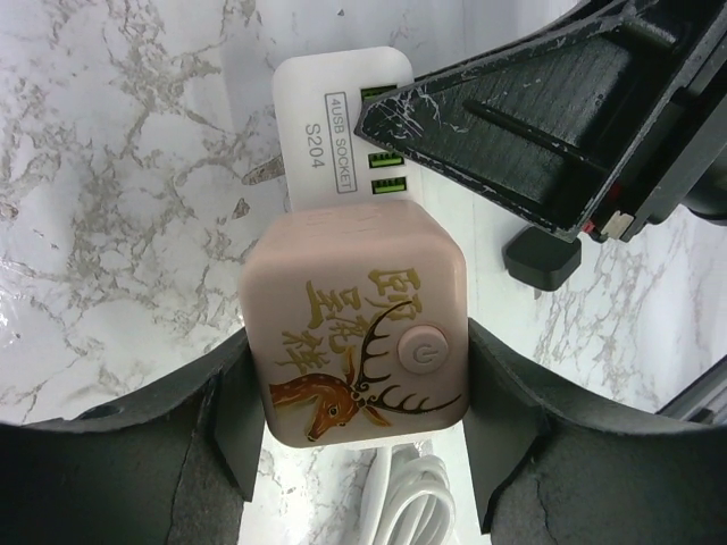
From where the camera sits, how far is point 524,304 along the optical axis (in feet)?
0.963

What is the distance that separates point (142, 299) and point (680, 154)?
0.186 m

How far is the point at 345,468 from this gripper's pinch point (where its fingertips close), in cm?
12.2

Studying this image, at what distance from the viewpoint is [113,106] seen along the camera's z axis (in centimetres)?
14.8

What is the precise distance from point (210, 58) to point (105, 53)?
0.111 ft

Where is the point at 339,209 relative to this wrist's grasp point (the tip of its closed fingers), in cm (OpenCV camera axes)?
(-0.9, -4.0, -0.2)

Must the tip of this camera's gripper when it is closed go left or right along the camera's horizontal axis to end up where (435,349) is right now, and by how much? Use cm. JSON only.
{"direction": "right", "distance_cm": 1.8}

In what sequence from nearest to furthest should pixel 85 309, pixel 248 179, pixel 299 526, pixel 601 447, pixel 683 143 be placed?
pixel 601 447 → pixel 683 143 → pixel 85 309 → pixel 248 179 → pixel 299 526

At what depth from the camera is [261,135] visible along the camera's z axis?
177 millimetres

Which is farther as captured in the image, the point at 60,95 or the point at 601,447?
the point at 60,95

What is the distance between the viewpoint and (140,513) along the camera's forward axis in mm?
65

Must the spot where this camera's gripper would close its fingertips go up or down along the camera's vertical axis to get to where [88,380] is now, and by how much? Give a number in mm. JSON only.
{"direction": "down", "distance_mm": 20}

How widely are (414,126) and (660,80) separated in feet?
0.238

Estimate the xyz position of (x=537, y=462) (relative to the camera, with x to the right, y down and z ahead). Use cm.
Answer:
(2.9, 3.3, 7.7)

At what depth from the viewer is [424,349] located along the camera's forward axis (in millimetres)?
112

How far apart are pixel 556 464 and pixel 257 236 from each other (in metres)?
0.145

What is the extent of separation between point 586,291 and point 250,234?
0.262 meters

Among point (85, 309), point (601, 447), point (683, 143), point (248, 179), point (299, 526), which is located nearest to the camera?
point (601, 447)

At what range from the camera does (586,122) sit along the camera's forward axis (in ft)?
0.460

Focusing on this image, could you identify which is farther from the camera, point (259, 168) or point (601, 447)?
point (259, 168)

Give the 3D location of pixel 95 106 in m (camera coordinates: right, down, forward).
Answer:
(-0.090, -0.055, 0.145)

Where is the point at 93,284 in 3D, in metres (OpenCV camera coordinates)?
(-0.097, 0.004, 0.155)

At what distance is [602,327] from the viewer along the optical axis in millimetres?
358

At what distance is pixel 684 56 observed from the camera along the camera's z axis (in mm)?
120

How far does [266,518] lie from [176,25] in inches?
8.46

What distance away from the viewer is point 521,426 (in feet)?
0.278

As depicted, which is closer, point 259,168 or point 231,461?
point 231,461
